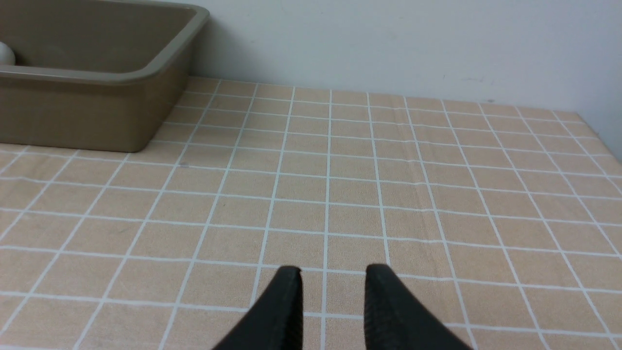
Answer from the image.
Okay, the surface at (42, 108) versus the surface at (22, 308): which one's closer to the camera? The surface at (22, 308), I think.
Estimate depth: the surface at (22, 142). Its depth is about 41.6 centimeters.
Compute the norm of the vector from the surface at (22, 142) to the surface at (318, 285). Best guess: 31.9 centimeters.
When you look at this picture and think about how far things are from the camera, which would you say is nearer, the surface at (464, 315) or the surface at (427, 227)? The surface at (464, 315) is closer.
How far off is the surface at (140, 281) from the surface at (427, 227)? Estimated: 22.3 centimeters.
